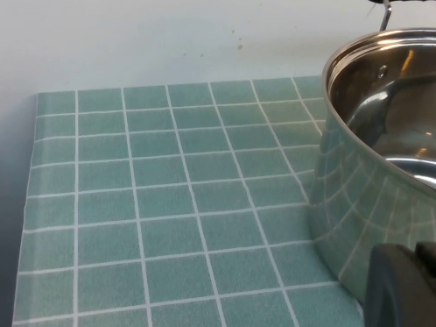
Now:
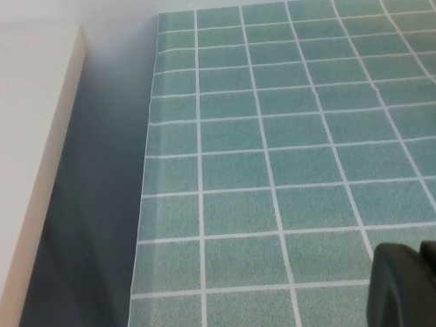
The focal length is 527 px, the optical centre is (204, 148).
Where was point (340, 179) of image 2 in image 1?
[211, 292]
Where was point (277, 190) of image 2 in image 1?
[153, 308]
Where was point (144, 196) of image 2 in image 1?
[15, 322]
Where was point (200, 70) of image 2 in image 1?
[80, 163]
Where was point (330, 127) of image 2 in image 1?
[204, 232]
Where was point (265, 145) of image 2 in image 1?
[142, 255]
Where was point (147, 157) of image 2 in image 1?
[20, 273]
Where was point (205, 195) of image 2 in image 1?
[80, 319]
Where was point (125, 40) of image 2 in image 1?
[2, 118]
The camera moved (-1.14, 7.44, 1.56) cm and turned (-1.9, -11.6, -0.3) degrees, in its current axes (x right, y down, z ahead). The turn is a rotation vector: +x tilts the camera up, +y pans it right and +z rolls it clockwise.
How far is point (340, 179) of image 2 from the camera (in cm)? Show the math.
In image 1: (211, 292)
Lens distortion: small
Corrected for the turn = (211, 292) rotated by (1.9, 11.6, 0.3) degrees = (318, 277)
Shift in y = 277 - 179 = 98 px
Pixels from centre = 277 - 148 = 129 px
Depth = (focal length * move down - pixels from centre * move ahead) / shift = (527 * 7.44 - 129 * 1.56) / 98 = (3920.88 - 201.24) / 98 = 3719.64 / 98 = 38.0 cm
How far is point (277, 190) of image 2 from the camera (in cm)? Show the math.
In image 1: (153, 308)
Lens distortion: small
Corrected for the turn = (153, 308) rotated by (1.9, 11.6, 0.3) degrees = (259, 289)
Shift in y = 289 - 190 = 99 px
Pixels from centre = 289 - 148 = 141 px
Depth = (focal length * move down - pixels from centre * move ahead) / shift = (527 * 7.44 - 141 * 1.56) / 99 = (3920.88 - 219.96) / 99 = 3700.92 / 99 = 37.4 cm
